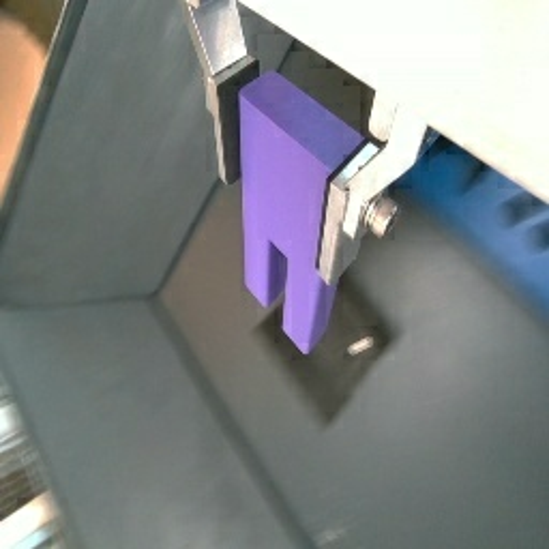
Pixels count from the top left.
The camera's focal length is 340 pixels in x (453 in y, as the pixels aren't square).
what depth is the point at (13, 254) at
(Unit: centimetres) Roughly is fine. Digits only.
46
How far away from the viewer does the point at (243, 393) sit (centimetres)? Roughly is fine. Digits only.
45
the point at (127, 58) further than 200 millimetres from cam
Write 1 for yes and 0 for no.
1
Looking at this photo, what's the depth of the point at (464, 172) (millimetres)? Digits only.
293
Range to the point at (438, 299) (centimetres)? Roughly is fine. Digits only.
35
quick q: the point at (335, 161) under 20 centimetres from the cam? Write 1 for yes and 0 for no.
1
